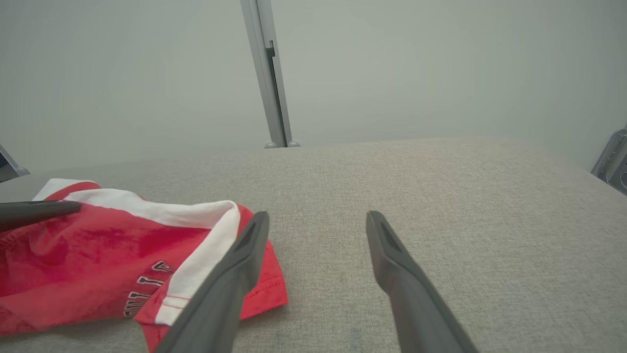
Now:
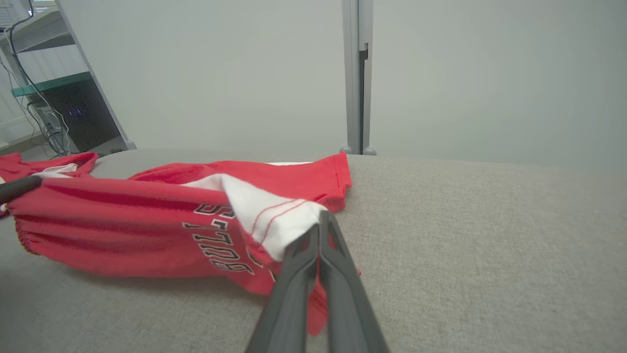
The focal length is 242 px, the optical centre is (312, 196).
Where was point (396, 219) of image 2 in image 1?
[307, 198]
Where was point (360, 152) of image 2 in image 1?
[284, 146]
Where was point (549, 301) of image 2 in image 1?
[424, 239]
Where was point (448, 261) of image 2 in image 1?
[348, 224]
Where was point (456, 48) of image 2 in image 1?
[352, 42]
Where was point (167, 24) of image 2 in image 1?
[47, 30]
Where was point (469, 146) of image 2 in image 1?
[377, 129]
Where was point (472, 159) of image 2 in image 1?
[382, 140]
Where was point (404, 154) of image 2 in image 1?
[325, 143]
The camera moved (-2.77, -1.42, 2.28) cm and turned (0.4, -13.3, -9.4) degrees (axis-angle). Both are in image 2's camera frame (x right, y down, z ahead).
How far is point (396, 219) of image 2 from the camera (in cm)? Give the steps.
Same point in image 1: (307, 198)
Lens distortion: small
Without the rotation = (307, 198) rotated by (-0.4, 13.3, 9.4) degrees = (363, 204)
Shift in x = 363 − 396 = -33 px
Pixels from centre = 363 − 312 = 51 px
Depth = (focal length × move right − pixels from centre × move ahead) / shift = (242 × (-2.77) − 51 × 2.28) / (-33) = (-670.34 − 116.28) / (-33) = -786.62 / (-33) = 23.8 cm
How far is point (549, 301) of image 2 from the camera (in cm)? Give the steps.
Same point in image 1: (424, 239)
Lens distortion: too large to triangulate
Depth by eye ≈ 15.6 cm
